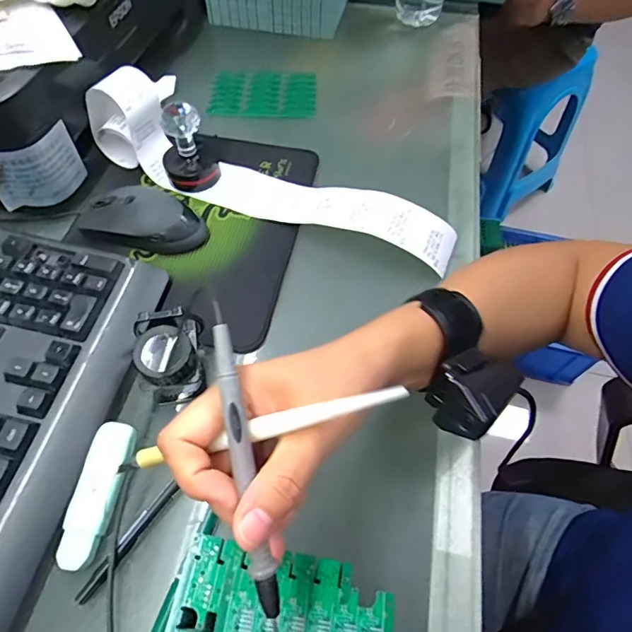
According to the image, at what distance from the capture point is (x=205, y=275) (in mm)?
410

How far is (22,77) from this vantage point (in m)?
0.362

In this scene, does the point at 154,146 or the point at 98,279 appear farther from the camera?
the point at 154,146

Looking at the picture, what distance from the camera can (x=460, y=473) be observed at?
12.75 inches

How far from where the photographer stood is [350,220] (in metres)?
0.408

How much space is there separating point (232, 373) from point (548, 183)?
144.6cm

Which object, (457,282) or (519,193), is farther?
(519,193)

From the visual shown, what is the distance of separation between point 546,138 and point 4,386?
148.1 centimetres

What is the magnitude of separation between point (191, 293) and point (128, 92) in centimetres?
19.9

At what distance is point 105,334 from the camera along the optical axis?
1.143 feet

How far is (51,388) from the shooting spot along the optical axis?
31.9cm

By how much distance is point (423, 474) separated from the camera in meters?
0.314

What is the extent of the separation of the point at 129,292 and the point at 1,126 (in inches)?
6.48

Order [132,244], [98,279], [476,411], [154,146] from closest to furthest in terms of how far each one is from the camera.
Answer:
[476,411], [98,279], [132,244], [154,146]

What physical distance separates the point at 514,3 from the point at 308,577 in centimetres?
99.0

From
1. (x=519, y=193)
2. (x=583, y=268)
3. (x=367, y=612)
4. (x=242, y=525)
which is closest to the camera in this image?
(x=242, y=525)

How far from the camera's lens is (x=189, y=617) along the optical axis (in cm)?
23.2

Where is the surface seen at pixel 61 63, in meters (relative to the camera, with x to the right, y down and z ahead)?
(-0.212, -0.210, 0.383)

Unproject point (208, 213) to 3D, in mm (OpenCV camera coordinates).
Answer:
(-105, -100, 448)

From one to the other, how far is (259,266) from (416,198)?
22.1 cm

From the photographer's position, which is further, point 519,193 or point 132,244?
point 519,193

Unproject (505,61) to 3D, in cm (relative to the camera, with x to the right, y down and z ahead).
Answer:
(40.7, -54.5, 98.4)

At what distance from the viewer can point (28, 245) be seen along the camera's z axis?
1.239ft
